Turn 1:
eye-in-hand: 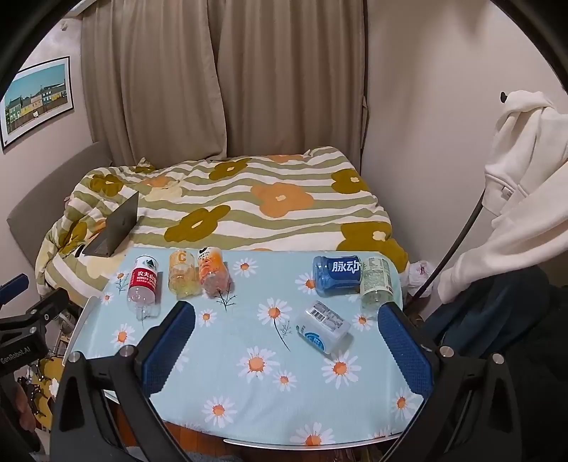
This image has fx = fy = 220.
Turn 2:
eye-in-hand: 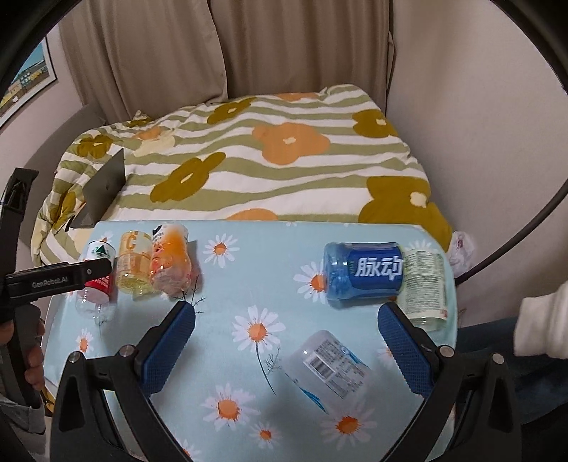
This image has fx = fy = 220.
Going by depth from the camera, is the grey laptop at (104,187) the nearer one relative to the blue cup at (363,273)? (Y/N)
N.
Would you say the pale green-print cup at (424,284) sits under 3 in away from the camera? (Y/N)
N.
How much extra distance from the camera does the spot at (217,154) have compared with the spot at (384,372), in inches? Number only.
20.3
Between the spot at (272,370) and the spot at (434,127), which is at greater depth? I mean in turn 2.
spot at (434,127)
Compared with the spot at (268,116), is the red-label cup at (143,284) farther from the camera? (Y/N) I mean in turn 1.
N.
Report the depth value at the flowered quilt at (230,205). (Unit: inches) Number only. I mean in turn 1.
36.4
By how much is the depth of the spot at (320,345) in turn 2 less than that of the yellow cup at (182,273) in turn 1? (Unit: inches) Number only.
8.4
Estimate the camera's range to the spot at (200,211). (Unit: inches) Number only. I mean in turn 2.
22.9
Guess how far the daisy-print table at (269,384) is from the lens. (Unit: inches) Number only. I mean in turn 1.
11.3
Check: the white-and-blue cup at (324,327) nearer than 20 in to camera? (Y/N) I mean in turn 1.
Y.
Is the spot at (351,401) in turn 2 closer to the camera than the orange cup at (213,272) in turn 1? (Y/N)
Y.
